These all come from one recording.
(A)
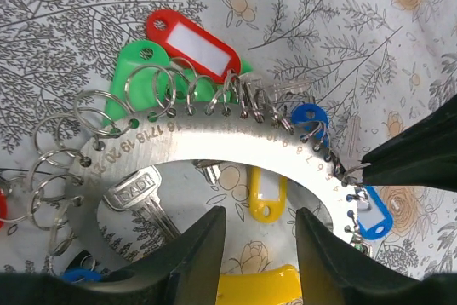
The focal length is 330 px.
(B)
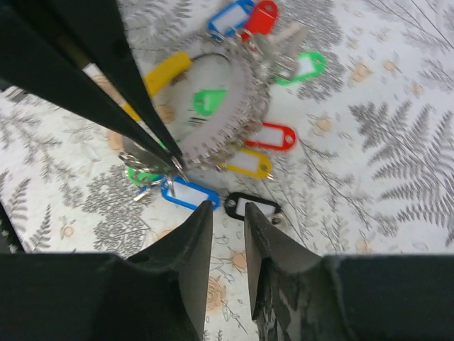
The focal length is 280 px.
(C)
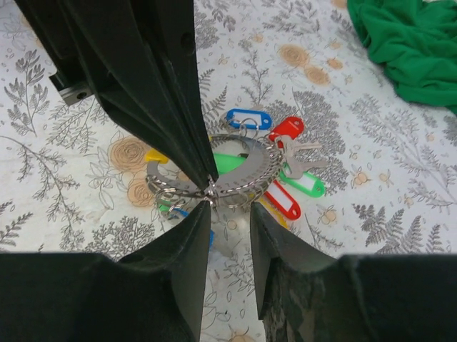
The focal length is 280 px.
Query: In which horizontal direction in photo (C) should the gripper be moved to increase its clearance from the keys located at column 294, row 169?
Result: Left.
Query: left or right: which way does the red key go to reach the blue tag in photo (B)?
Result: Left.
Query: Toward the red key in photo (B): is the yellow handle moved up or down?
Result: Up.
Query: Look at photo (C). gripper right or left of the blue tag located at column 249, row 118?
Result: Left.
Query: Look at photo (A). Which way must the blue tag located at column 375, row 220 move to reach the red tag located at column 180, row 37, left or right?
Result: Left.
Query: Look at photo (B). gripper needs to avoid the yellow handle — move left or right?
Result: Left.
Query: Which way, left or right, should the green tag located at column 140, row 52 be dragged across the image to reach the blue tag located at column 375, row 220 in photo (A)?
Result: Right.
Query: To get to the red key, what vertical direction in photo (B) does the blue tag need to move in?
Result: Up.
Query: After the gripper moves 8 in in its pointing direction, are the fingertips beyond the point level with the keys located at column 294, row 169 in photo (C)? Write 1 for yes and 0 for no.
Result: 1
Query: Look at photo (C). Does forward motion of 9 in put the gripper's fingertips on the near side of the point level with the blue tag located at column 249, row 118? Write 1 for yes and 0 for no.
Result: 0
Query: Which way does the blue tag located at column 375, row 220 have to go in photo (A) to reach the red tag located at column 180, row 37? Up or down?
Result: Up.
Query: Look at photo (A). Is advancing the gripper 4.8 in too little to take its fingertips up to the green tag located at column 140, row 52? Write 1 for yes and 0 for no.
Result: 0
